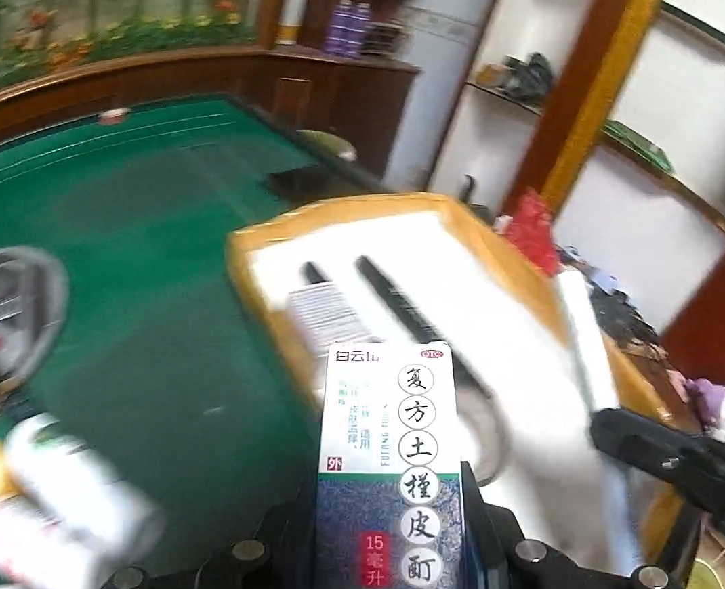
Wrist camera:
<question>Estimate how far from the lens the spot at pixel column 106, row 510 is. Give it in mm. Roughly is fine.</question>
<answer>132 millimetres</answer>
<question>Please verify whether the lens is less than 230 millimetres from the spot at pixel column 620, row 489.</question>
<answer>Yes</answer>
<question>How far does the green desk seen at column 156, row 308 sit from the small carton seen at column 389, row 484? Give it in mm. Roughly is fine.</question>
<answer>231 millimetres</answer>
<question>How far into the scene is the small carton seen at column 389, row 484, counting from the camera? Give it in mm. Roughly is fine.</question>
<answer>87 millimetres</answer>
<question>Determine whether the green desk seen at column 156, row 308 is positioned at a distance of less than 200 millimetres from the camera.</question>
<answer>No</answer>
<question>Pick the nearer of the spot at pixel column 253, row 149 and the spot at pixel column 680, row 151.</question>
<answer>The spot at pixel column 253, row 149</answer>
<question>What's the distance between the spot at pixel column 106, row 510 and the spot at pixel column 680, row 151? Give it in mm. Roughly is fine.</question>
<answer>1366 millimetres</answer>
